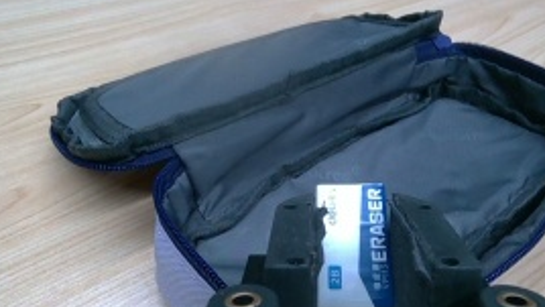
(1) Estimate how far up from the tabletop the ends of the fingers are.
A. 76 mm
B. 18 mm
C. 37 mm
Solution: A
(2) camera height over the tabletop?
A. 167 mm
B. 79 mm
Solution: A
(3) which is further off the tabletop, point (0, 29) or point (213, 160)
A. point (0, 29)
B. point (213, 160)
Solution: B
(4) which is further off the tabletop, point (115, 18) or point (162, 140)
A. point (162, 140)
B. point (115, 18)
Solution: A
